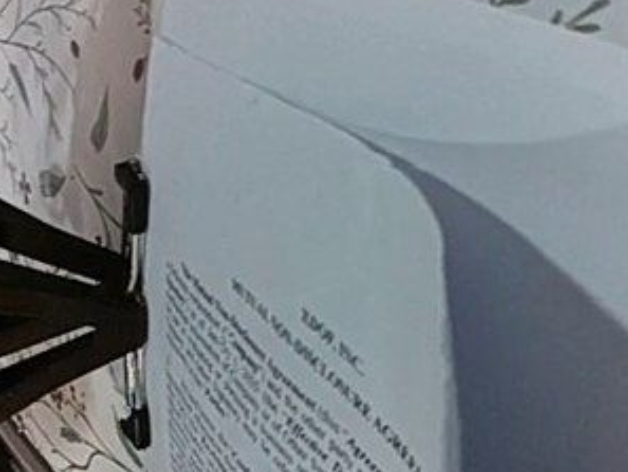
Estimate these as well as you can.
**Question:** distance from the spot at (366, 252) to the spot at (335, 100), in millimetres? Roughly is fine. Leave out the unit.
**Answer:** 33

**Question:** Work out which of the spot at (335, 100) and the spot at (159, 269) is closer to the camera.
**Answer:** spot at (335, 100)

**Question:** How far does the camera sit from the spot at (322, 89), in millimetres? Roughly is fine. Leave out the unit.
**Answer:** 151

